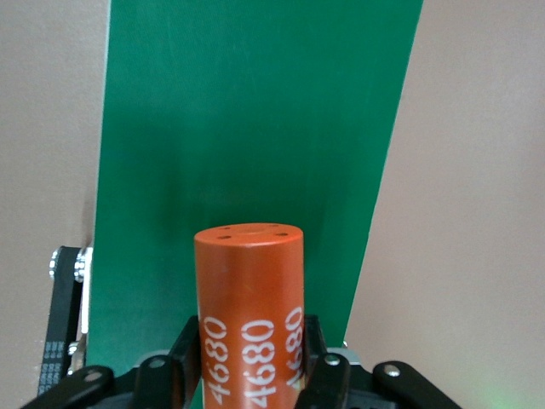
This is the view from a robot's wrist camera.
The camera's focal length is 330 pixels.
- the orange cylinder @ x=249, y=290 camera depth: 4.6 inches
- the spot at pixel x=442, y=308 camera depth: 12.8 inches
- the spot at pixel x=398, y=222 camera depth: 11.4 inches
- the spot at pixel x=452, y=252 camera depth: 12.3 inches
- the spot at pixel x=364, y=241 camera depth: 7.7 inches
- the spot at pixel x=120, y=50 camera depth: 5.7 inches
